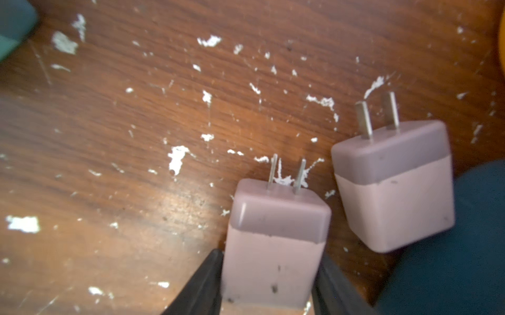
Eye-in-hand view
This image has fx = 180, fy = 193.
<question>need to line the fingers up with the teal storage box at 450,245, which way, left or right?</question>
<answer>right</answer>
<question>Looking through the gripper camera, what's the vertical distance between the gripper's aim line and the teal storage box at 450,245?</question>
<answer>2.2 cm up</answer>
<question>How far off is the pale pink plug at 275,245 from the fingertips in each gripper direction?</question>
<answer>0.6 cm to the right, 2.3 cm up, 1.0 cm back</answer>
